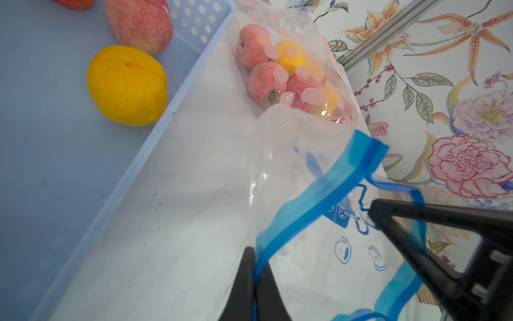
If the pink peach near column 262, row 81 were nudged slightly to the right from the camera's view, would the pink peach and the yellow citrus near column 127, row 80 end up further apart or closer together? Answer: further apart
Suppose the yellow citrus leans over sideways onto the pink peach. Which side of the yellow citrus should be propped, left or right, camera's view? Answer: right
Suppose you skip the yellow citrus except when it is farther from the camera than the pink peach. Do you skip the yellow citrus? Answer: yes
